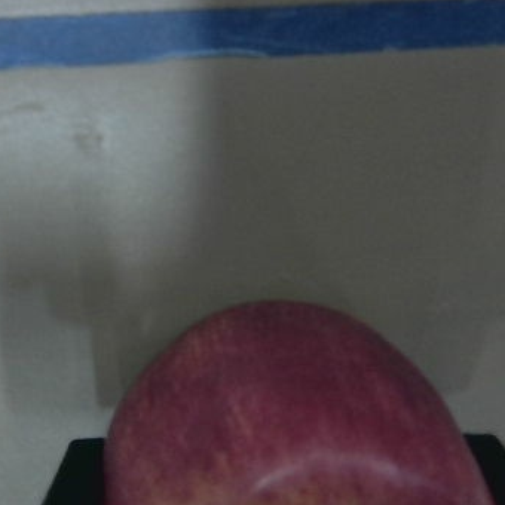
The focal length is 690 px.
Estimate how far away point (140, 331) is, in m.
0.163
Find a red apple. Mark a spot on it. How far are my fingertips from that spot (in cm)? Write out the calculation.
Where the fingertips would meet: pixel (280, 460), depth ≈ 16.0 cm
Red apple: pixel (279, 440), depth ≈ 11.1 cm
Forward = object depth - fingertip depth = 11.1 - 16.0 = -4.9 cm
Right of the fingertips ≈ -0.4 cm
Down from the fingertips ≈ -2.1 cm
Total distance = √(forward² + right² + down²) = √((-4.9)² + (-0.4)² + (-2.1)²) = 5.3 cm
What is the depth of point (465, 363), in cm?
17.3
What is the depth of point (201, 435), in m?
0.116
